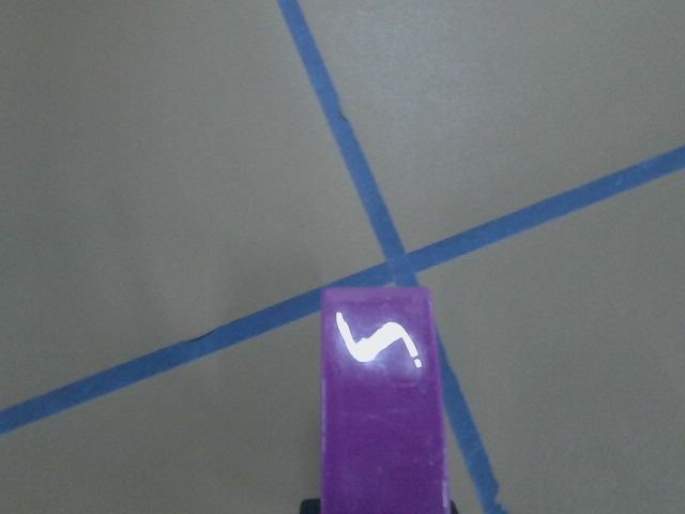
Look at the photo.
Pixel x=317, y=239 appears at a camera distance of 22.3 centimeters.
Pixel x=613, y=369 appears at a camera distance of 20.4 centimeters.
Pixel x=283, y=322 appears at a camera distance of 21.5 centimeters.
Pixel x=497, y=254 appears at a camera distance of 21.7 centimeters.
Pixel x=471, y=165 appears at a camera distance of 22.7 centimeters.
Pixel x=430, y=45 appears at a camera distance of 24.2 centimeters.
